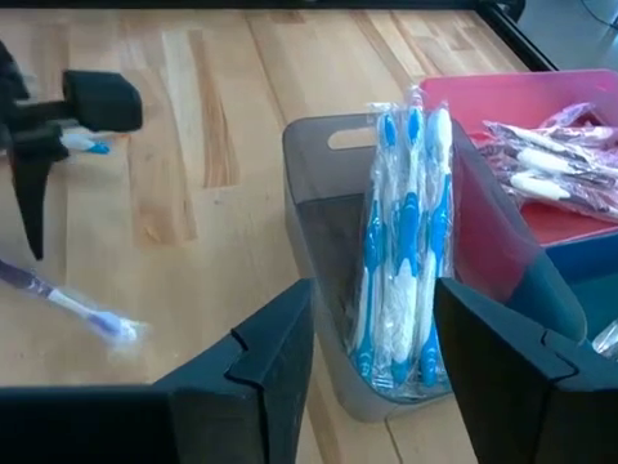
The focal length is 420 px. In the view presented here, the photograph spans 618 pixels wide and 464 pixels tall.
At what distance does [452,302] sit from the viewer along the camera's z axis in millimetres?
89

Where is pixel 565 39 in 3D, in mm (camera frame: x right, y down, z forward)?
(1566, -1176, 2408)

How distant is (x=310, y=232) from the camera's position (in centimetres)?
33.4

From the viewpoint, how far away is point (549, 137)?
37.7 centimetres

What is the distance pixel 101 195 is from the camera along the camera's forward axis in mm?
334

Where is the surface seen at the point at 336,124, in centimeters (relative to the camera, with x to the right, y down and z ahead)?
(2.0, -7.7, 30.0)

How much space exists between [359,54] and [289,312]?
1.546 feet

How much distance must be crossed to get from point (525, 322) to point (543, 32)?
299.9cm

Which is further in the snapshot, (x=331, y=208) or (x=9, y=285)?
(x=331, y=208)

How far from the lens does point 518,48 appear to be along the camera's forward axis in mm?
545

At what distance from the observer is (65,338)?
269 mm

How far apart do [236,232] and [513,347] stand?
27.7 centimetres

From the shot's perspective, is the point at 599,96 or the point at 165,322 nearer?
the point at 165,322

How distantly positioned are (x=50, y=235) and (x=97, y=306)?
0.225ft

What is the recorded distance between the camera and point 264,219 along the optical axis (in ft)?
1.11

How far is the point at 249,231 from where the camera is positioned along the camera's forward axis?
1.082ft

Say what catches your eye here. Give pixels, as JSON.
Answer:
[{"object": "grey bin", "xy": [319, 245]}]

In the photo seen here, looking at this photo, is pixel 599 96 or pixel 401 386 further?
pixel 599 96
